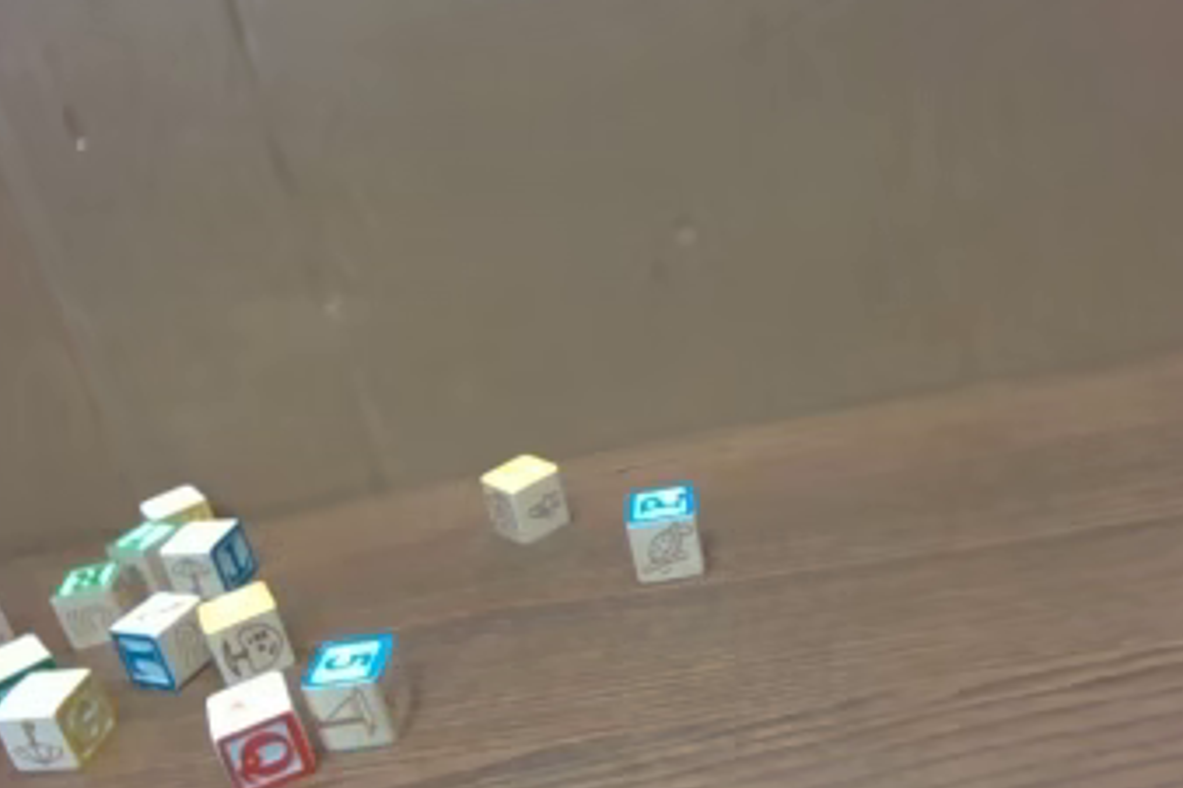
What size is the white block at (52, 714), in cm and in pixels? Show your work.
Physical size ≈ 4.2 cm
Endpoints: (33, 674), (78, 765)
Size in pixels = √((78 - 33)² + (765 - 674)²) = 102 px
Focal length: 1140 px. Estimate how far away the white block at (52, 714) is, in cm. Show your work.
Distance from the camera = focal length · physical size / size in pixels = 1140 · 4.2 / 102 = 46.9 cm
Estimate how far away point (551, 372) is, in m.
0.61
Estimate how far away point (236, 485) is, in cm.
65.3
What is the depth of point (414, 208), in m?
0.58
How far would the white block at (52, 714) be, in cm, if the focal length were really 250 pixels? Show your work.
Distance from the camera = focal length · physical size / size in pixels = 250 · 4.2 / 102 = 10.3 cm
